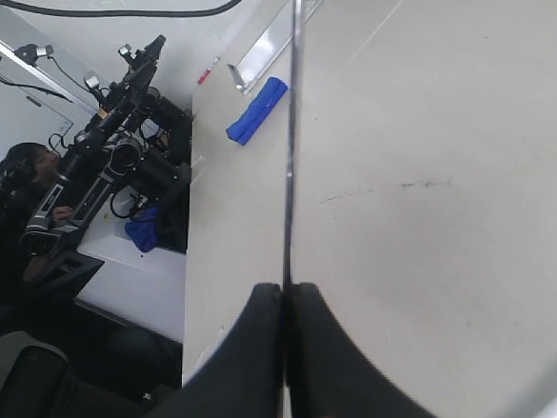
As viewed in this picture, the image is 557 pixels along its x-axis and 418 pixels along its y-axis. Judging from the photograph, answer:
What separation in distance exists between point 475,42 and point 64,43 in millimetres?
1804

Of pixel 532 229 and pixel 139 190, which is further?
pixel 139 190

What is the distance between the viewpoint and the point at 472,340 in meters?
0.287

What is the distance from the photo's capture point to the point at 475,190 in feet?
1.159

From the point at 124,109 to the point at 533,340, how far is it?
3.024ft

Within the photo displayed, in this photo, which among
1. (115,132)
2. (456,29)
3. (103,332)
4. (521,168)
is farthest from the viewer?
(103,332)

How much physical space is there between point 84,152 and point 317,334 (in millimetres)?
1033

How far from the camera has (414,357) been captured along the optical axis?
12.30 inches

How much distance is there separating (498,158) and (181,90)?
1.818 meters

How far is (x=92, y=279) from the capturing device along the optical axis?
130.7 cm

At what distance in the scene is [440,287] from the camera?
32.8 cm

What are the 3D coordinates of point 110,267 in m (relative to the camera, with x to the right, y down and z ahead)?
(-0.450, 0.155, 1.282)

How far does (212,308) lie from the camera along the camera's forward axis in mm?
593

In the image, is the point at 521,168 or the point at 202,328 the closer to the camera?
the point at 521,168

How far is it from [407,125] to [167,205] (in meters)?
0.731

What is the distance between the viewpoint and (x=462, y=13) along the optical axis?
52.9 centimetres

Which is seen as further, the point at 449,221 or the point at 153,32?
the point at 153,32

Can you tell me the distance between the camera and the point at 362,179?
489 millimetres

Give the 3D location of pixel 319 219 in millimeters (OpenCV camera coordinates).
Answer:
(45, 11, 511)

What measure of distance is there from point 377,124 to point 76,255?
101.8 cm

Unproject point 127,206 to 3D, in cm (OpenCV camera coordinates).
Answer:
(-38.3, -0.8, 119.9)

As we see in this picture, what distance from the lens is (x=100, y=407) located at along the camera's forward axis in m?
0.469

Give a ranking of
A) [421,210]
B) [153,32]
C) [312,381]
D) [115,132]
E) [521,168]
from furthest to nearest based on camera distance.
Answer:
[153,32] → [115,132] → [421,210] → [521,168] → [312,381]
